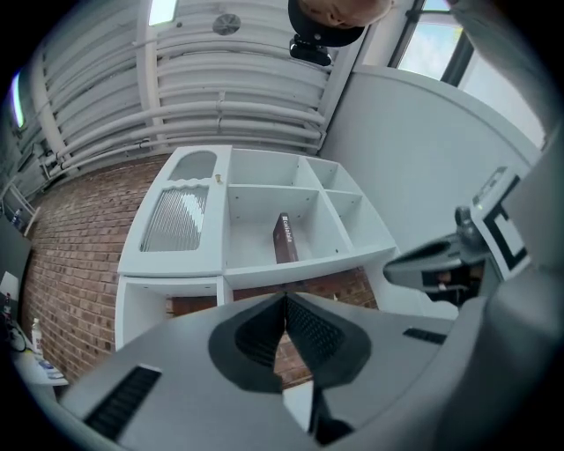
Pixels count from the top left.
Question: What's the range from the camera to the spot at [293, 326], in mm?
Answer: 92 mm

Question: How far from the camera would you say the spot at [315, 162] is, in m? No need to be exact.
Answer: 0.77 m

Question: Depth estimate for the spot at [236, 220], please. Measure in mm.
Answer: 615 mm

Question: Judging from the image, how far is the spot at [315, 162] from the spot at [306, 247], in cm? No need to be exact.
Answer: 52 cm

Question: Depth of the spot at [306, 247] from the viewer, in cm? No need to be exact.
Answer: 67 cm

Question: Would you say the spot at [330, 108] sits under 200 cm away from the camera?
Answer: Yes

